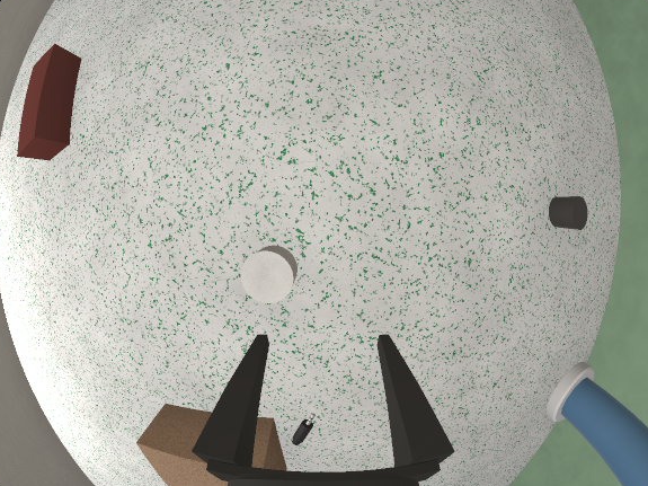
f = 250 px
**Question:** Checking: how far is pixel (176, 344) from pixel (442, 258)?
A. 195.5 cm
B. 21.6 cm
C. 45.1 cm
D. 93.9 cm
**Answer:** B. 21.6 cm

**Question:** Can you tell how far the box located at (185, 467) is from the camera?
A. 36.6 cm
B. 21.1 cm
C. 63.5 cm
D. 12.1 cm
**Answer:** D. 12.1 cm

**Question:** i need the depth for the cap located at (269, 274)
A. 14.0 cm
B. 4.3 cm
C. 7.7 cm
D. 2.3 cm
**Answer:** A. 14.0 cm

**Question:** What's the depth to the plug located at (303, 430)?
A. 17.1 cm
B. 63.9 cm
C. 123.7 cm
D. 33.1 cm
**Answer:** A. 17.1 cm

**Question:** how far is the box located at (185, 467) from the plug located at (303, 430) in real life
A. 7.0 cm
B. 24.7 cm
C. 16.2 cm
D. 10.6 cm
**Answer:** D. 10.6 cm

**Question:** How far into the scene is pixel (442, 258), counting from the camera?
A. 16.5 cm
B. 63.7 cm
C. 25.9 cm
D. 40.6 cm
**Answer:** A. 16.5 cm

